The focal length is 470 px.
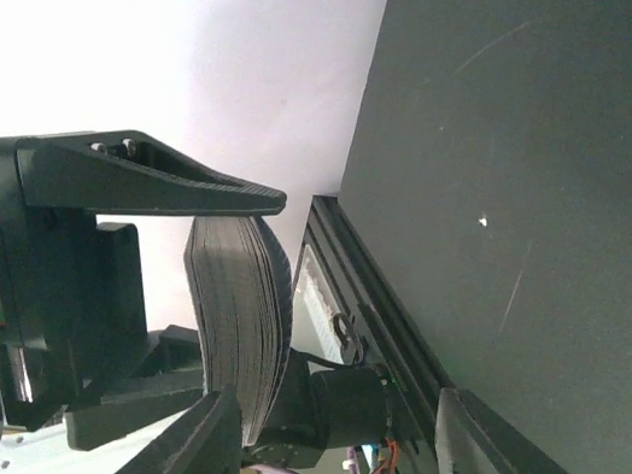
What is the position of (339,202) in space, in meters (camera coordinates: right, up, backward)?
(0.028, 0.041, -0.558)

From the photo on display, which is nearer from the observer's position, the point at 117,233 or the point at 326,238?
the point at 117,233

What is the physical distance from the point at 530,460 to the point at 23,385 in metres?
0.17

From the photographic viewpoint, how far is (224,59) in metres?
0.52

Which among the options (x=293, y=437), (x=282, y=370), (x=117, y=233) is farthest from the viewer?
(x=293, y=437)

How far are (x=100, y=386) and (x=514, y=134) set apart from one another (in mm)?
255

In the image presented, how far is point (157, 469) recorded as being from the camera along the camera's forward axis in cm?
6.1

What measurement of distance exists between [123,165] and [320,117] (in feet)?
1.50

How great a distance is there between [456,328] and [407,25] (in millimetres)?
266

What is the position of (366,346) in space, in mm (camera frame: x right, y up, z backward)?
(47, -102, -436)

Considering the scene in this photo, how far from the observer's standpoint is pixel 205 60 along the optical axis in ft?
1.70

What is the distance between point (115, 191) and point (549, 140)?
0.22 meters

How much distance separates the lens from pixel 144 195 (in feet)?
0.49

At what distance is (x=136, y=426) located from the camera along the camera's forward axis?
172 millimetres

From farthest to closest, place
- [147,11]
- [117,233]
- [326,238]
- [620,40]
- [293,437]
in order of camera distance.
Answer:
[326,238] → [147,11] → [293,437] → [620,40] → [117,233]

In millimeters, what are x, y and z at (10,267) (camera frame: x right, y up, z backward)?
(-98, -10, -151)

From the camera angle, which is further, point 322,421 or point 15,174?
point 322,421

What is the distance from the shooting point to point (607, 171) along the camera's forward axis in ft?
0.72

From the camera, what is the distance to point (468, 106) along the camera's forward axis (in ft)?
1.07

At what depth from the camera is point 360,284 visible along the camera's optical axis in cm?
47.0

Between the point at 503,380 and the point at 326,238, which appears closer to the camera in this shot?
the point at 503,380

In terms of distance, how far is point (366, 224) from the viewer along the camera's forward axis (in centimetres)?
48.1

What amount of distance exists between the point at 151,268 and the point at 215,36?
0.31 metres
